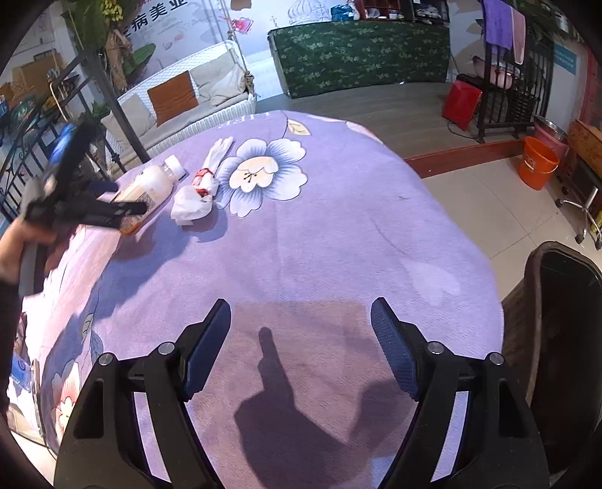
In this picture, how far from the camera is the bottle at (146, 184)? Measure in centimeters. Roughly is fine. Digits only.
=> 27
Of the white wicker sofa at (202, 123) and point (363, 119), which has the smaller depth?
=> white wicker sofa at (202, 123)
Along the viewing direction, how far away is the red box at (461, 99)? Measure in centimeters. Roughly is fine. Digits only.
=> 103
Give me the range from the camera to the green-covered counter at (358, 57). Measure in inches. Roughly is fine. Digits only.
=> 63
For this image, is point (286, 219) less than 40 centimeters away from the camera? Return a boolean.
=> true
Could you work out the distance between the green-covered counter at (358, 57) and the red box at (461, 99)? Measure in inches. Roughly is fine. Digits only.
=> 44
